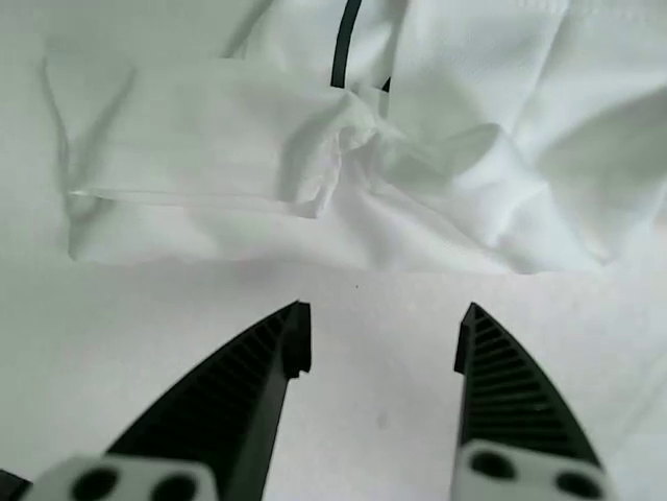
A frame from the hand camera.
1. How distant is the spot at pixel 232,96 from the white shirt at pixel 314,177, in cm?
Best guess: 4.0 centimeters.
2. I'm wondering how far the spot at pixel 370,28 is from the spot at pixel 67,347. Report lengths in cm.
My estimate is 19.3 centimeters.
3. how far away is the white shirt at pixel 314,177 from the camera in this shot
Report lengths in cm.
Approximately 16.4 centimeters.
